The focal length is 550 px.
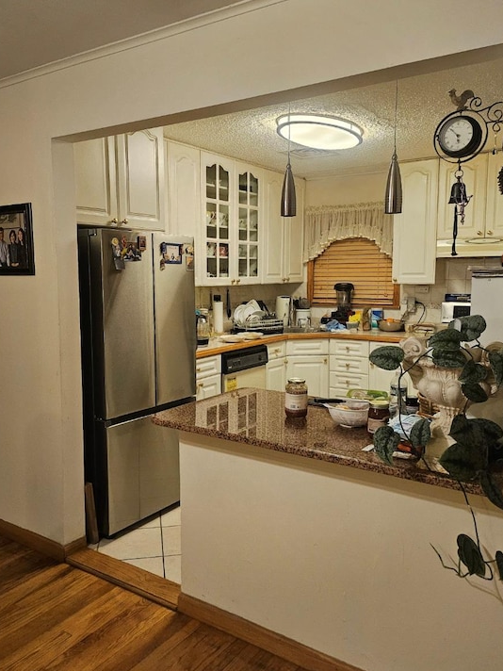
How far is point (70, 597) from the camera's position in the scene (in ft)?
8.23

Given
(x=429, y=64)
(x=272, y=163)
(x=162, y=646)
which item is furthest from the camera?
(x=272, y=163)

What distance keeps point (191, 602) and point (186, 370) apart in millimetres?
1434

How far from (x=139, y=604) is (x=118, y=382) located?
1105 millimetres

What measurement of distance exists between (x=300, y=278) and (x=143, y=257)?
297cm

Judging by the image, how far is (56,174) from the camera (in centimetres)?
262

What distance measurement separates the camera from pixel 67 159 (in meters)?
2.67

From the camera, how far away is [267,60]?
6.25ft

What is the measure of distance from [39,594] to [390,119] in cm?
337

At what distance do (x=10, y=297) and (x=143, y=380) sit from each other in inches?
33.2

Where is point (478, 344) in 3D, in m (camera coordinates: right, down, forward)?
(0.69, 0.03, 1.68)

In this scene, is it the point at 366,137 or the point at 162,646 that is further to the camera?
the point at 366,137

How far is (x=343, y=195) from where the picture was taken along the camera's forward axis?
18.0 ft

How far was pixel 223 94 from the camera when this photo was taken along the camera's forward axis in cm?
201

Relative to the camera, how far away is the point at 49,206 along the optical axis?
263cm

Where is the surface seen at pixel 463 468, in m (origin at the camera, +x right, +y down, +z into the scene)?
(0.57, 0.36, 1.49)

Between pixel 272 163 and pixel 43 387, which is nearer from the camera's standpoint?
pixel 43 387

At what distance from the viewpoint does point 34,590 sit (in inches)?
101

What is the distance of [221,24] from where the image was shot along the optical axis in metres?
1.99

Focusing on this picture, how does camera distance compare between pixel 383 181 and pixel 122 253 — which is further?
pixel 383 181

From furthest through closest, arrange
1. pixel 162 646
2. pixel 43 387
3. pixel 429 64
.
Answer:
pixel 43 387 → pixel 162 646 → pixel 429 64

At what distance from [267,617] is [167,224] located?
2.69 m

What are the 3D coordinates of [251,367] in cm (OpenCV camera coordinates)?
(0, 26, 446)
